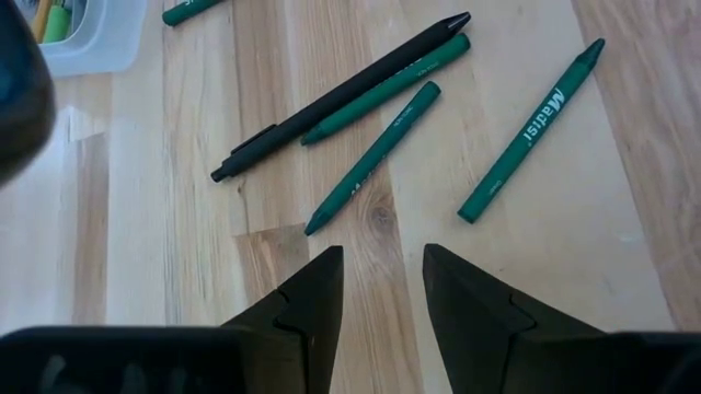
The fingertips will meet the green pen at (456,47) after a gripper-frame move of 3 cm to the right, 7 cm up and 7 cm forward.
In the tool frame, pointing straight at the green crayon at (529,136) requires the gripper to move up.
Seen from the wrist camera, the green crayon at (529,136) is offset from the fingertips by 6 cm to the right.
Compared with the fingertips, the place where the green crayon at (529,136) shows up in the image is higher.
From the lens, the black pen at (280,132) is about 17 cm away.
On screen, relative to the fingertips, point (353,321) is lower.
